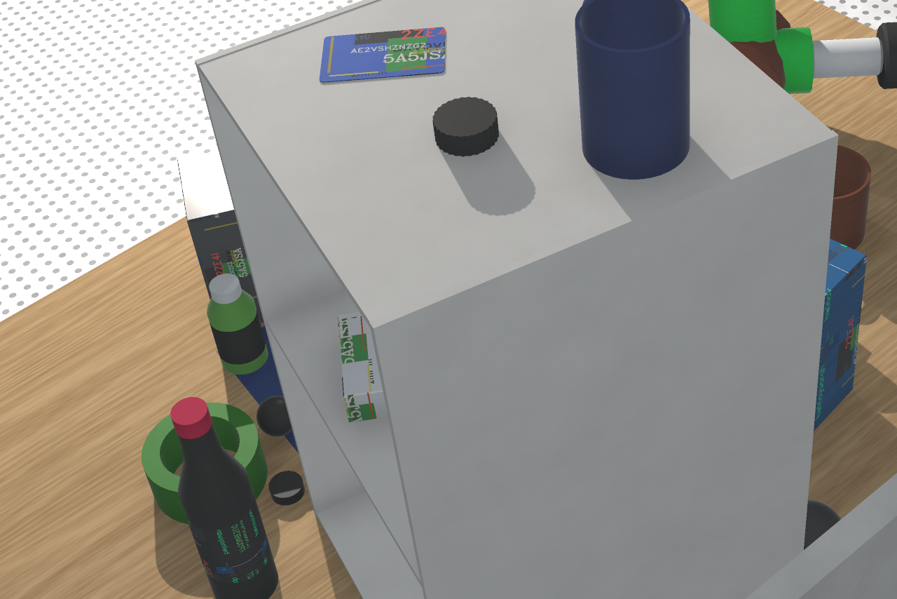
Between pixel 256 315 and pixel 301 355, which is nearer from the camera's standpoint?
pixel 301 355

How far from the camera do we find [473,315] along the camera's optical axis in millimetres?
920

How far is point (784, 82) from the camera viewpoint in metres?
1.705

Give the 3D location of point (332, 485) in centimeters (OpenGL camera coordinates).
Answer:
(-10.6, -17.0, -143.3)

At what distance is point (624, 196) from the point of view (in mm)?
948

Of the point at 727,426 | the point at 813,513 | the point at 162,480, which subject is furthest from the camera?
the point at 162,480

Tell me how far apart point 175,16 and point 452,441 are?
242.0 centimetres

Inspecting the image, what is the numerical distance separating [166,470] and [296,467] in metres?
0.126

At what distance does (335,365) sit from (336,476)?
0.229 metres

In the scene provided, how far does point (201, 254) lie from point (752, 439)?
65.6 centimetres

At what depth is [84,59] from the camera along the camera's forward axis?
3155 mm

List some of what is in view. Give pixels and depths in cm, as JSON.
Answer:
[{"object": "ball", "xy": [274, 416], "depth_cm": 150.1}, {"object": "bottle", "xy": [221, 509], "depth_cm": 129.1}]

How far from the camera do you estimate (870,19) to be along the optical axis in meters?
2.970

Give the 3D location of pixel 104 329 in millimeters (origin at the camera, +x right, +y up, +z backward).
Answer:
(-367, -32, -1667)

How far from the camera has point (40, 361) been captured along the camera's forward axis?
164.2 centimetres

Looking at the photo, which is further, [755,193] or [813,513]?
[813,513]

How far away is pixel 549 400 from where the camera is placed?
0.999 meters

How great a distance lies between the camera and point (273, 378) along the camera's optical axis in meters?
1.587
